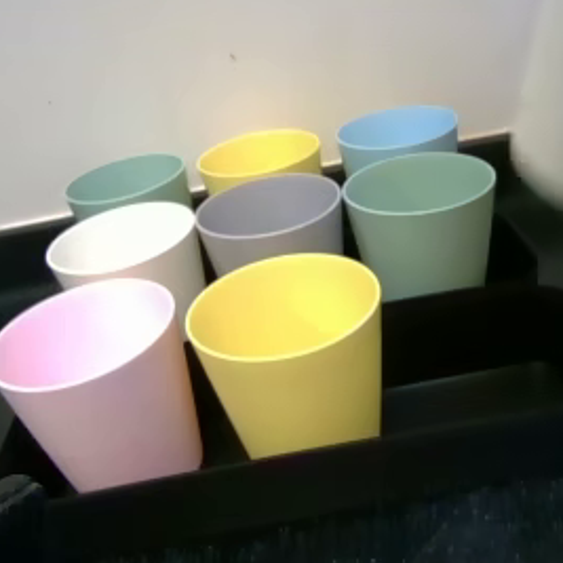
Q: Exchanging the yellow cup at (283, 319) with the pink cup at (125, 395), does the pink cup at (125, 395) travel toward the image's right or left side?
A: Right
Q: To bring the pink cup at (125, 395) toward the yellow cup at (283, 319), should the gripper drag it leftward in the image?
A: No
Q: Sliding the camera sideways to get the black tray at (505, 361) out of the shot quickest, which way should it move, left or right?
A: Left
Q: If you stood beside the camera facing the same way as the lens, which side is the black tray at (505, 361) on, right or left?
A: Right
